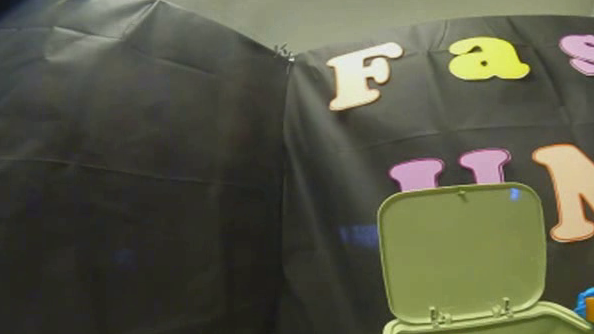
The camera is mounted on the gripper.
Query: Tell me the distance from the viewpoint to the surface at (529,74).
[A] 0.211 metres
[B] 0.681 metres
[C] 1.222 metres
[D] 0.379 metres
Result: [B]
Query: How much more distant from the viewpoint is the surface at (374,202) than the surface at (527,301)?
[A] 0.542 metres
[B] 0.370 metres
Result: [A]
Query: Estimate depth: the surface at (516,303).
[A] 0.055 metres
[B] 0.563 metres
[C] 0.120 metres
[D] 0.259 metres
Result: [D]
Query: ok so the surface at (422,234) and the surface at (488,155), which one is further away from the camera in this shot
[A] the surface at (422,234)
[B] the surface at (488,155)
Result: [B]
Query: What's the depth to the surface at (526,137)?
[A] 0.429 metres
[B] 0.894 metres
[C] 1.291 metres
[D] 0.620 metres
Result: [D]
